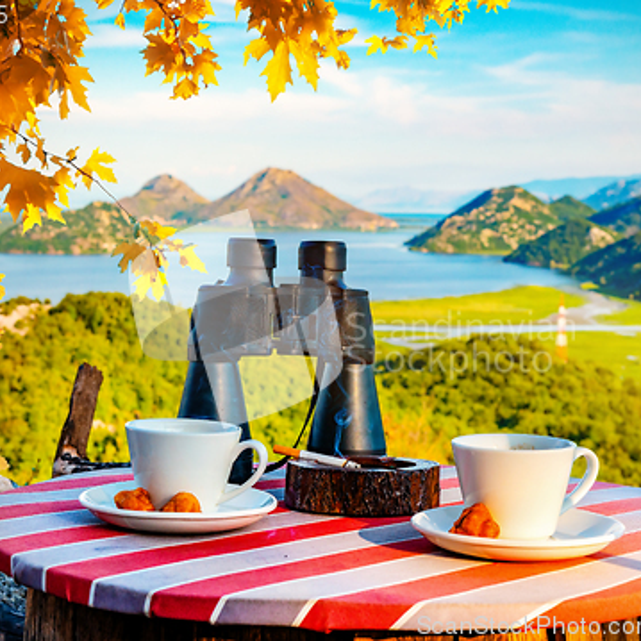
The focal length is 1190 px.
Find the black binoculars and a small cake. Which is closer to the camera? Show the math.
Black binoculars: pixel (286, 334), depth ≈ 108.4 cm
Small cake: pixel (475, 522), depth ≈ 83.8 cm
Depths: 83.8 < 108.4
Answer: small cake
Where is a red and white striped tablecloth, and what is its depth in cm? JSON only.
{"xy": [357, 565], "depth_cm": 81.6}
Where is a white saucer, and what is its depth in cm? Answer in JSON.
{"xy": [552, 549], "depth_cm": 81.1}
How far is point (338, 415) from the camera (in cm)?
106.5
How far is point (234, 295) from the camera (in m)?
1.057
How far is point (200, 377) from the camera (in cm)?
106.1
